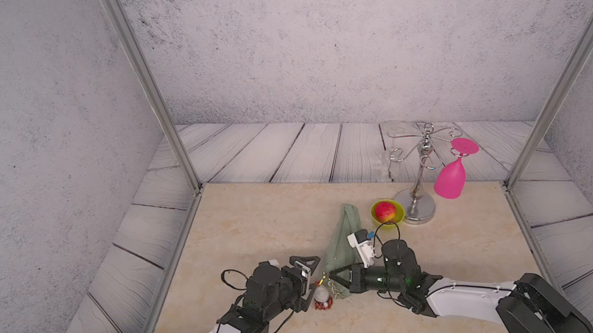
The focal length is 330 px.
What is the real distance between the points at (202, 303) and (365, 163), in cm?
69.8
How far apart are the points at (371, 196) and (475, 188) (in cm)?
38.9
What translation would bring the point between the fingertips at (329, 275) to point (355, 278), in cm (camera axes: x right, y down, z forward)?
6.3, -0.3, -5.1
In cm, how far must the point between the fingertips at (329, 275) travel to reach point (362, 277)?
10.5
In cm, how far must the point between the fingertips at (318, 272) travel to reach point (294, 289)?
11.0
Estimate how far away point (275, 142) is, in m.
1.13
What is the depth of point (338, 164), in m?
1.20
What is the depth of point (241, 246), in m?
1.06
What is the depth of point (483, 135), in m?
1.12
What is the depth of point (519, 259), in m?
1.02
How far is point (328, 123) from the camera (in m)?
1.08
